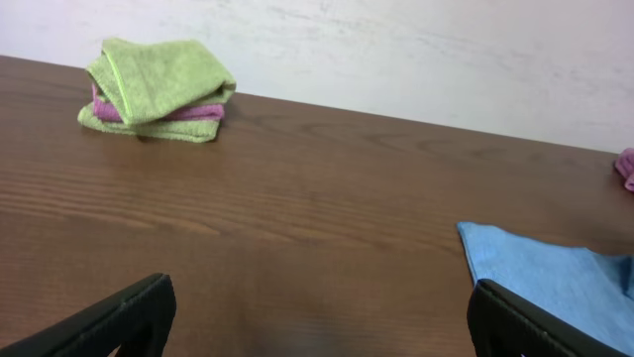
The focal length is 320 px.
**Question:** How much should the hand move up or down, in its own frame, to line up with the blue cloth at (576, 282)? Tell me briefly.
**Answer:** It's 7.4 inches down.

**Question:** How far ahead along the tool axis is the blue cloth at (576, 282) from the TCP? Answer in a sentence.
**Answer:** In the gripper's forward direction, the gap from the tips to the blue cloth at (576, 282) measures 7.9 inches.

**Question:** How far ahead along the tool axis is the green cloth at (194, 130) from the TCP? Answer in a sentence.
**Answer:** In the gripper's forward direction, the gap from the tips to the green cloth at (194, 130) measures 13.6 inches.

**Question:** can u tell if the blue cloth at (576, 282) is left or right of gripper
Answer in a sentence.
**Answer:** The lateral correction needed for the blue cloth at (576, 282) is to the right.

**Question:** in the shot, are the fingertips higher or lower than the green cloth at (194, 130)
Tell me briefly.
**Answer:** The fingertips are lower in the shot.

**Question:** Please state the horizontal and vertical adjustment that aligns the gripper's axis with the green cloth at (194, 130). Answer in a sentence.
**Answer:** The gripper should go 6.6 inches to the left and 2.3 inches down.

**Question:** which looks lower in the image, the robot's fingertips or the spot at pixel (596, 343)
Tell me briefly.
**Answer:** In the image, the spot at pixel (596, 343) appears lower than the robot's fingertips.

